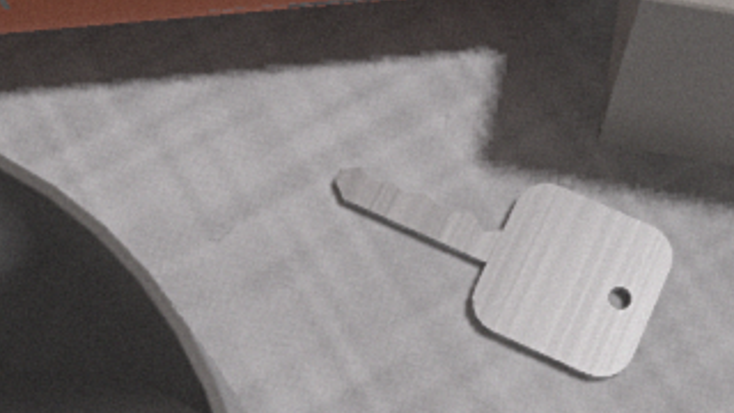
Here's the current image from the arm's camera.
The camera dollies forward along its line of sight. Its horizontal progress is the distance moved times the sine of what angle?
Roughly 21 degrees.
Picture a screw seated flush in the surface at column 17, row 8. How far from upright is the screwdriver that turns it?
Roughly 88 degrees.
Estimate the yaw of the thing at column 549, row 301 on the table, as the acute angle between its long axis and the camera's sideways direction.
Roughly 26 degrees.
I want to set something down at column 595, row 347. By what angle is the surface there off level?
Roughly 0 degrees.
